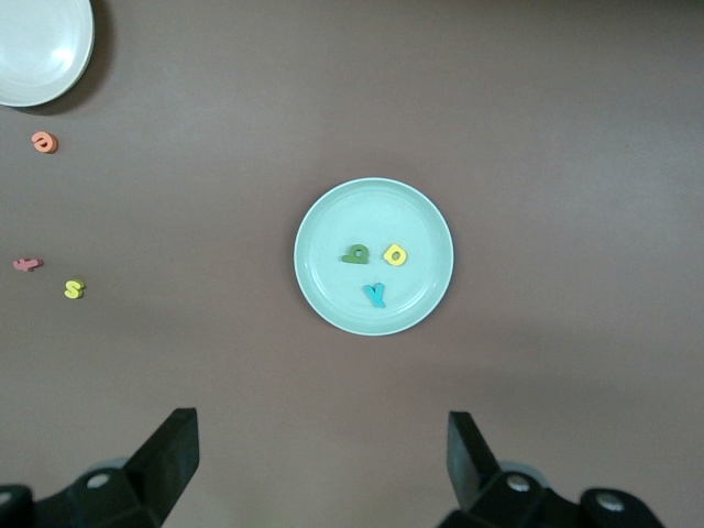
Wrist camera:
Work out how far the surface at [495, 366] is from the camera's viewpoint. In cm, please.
That's 57.1 cm.

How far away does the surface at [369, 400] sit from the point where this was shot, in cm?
Estimated at 58.5 cm.

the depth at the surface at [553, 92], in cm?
51.7 cm or so.

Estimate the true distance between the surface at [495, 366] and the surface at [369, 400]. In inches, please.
Just about 7.0 in.

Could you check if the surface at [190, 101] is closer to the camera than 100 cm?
Yep.

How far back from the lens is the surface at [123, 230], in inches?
The depth is 22.1 in.

